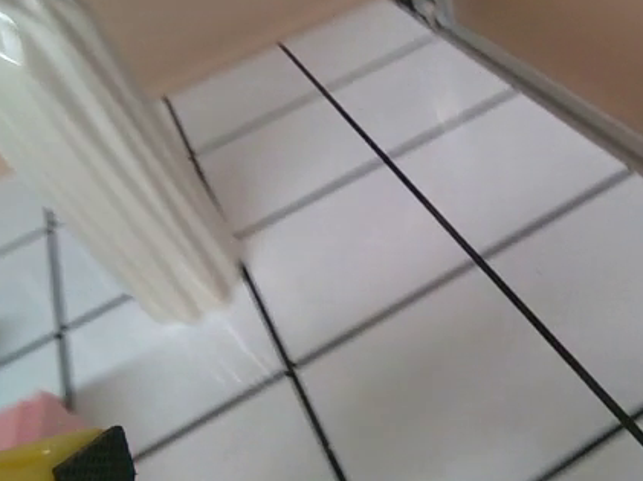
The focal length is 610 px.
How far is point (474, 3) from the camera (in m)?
0.480
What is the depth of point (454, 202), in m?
0.316
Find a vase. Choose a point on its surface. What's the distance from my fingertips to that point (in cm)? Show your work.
Where the fingertips would meet: pixel (420, 459), depth ≈ 9.3 cm
Vase: pixel (19, 55), depth ≈ 19.8 cm
Ahead = object depth − fingertip depth = 19.8 − 9.3 = 10.5 cm
Right of the fingertips ≈ -13.1 cm
Down from the fingertips ≈ -9.5 cm
Total distance = √(ahead² + right² + down²) = √(10.5² + (-13.1)² + (-9.5)²) = 19.3 cm
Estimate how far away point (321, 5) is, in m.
0.526
